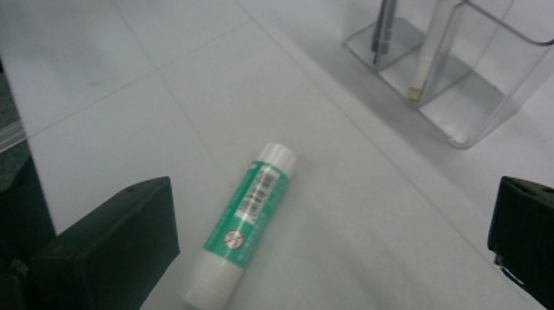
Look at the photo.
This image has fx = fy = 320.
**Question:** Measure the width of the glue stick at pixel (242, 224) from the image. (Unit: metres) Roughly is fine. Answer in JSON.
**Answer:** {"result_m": 0.02}

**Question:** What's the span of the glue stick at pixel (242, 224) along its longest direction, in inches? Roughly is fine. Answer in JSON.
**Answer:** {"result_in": 4}

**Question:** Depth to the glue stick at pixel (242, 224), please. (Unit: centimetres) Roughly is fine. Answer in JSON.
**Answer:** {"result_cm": 17}

